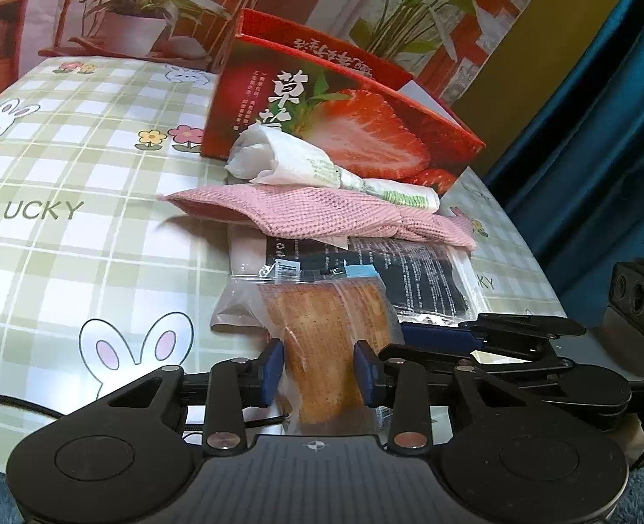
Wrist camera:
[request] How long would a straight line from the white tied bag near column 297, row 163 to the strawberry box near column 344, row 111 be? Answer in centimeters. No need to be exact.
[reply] 9
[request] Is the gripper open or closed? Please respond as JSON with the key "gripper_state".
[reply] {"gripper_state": "open"}
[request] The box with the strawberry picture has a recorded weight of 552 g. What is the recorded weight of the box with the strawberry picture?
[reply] 552 g
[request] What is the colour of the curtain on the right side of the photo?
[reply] The curtain is dark blue.
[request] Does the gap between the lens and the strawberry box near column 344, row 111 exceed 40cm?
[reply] No.
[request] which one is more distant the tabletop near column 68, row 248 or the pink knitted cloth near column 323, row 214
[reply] pink knitted cloth
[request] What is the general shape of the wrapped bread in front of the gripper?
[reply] The wrapped bread is roughly rectangular.
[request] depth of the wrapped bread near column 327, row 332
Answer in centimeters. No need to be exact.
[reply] 15
